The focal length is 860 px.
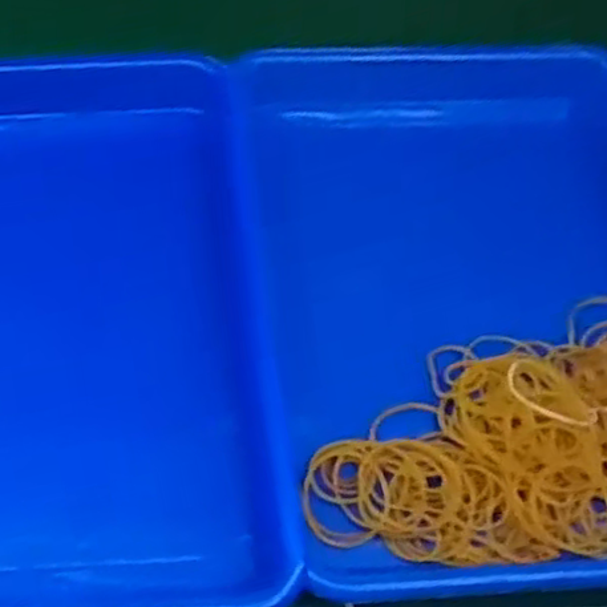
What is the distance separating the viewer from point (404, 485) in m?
0.416

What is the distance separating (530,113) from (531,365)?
8.34 inches

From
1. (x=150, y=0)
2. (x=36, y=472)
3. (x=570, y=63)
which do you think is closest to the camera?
(x=36, y=472)

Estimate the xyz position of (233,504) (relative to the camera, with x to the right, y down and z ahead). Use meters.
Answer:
(-0.033, 0.096, 0.401)

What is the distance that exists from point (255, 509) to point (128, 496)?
0.212 feet

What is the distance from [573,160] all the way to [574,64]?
0.056 meters

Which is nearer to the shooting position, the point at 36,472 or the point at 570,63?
the point at 36,472

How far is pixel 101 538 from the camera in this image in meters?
0.392

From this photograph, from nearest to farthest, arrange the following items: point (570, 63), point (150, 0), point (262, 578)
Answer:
point (262, 578) < point (570, 63) < point (150, 0)

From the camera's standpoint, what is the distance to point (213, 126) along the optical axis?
1.703 ft

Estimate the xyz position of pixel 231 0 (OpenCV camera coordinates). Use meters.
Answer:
(-0.077, -0.292, 0.918)

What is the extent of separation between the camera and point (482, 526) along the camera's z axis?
0.408m

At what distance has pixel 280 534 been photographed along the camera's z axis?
0.377m

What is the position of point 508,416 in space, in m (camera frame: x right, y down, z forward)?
(0.098, 0.057, 0.436)

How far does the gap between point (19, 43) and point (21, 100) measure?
1.514 ft

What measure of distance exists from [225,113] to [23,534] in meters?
0.268

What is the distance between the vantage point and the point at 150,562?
0.384m

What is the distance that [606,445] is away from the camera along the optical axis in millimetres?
447

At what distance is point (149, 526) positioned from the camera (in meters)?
0.398

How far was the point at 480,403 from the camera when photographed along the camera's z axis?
0.455m

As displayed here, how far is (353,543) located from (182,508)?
0.084 meters

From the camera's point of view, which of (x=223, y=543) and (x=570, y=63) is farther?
(x=570, y=63)
